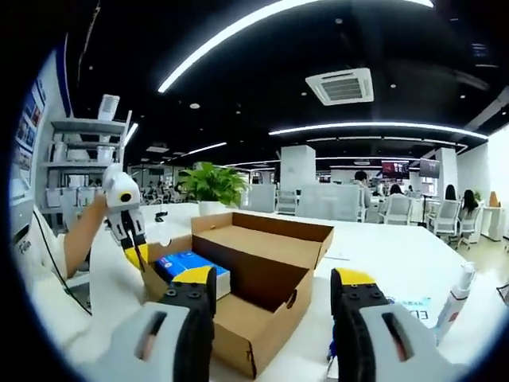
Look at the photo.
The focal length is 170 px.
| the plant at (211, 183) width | 183 mm |
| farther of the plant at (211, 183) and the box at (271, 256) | The plant |
